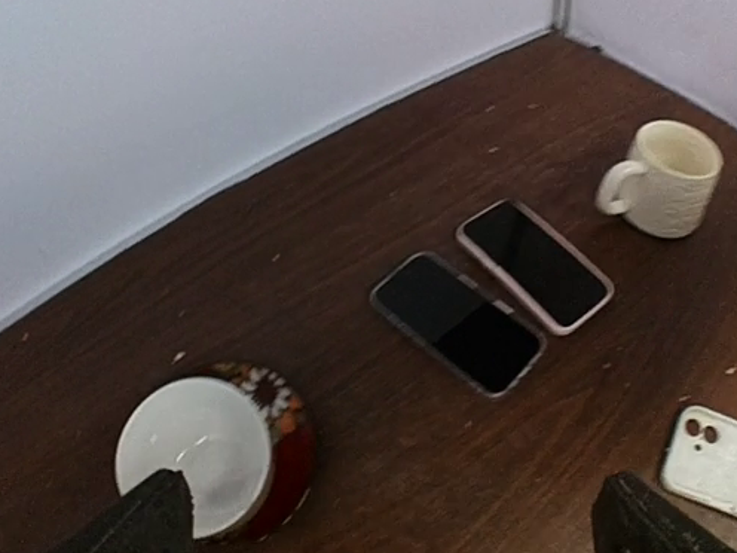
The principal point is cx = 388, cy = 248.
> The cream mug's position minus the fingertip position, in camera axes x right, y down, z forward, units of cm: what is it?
(26.3, -11.0, 33.9)
